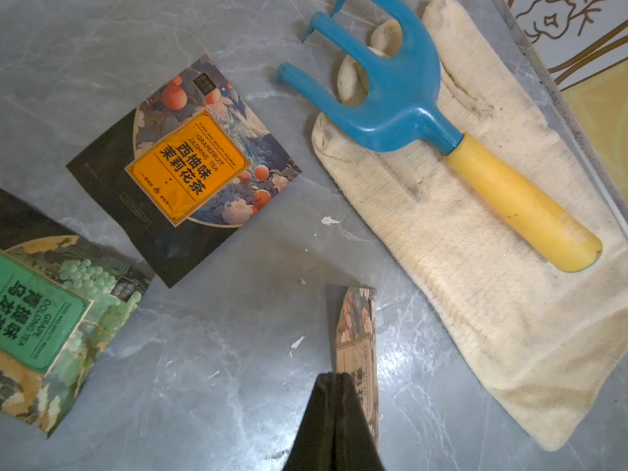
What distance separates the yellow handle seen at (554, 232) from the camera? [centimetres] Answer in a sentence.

Along the camera's viewing axis, the yellow handle seen at (554, 232) is 15 centimetres out.

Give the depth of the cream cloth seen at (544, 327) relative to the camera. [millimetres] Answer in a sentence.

From the viewpoint of this photo, the cream cloth seen at (544, 327) is 175 millimetres away.

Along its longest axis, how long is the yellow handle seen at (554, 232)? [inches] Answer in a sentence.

Along its longest axis, the yellow handle seen at (554, 232) measures 4 inches.

